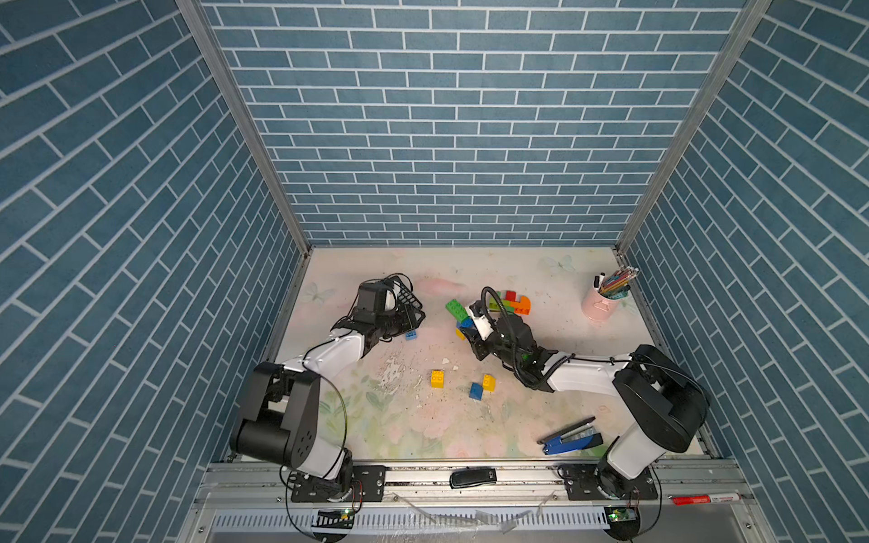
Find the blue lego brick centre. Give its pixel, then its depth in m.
(476, 391), 0.873 m
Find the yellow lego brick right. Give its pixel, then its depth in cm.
(489, 384), 89.1 cm
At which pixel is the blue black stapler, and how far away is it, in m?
(571, 439), 0.796 m
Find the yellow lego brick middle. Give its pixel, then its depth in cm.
(436, 380), 87.6 cm
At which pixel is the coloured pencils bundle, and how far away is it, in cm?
(615, 286), 96.8 cm
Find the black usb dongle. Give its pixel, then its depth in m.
(478, 475), 0.733 m
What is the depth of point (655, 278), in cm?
109.3
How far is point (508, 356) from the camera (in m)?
0.741
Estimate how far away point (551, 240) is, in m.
1.259
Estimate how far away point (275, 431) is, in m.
0.439
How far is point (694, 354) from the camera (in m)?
0.916
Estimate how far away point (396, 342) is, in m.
0.986
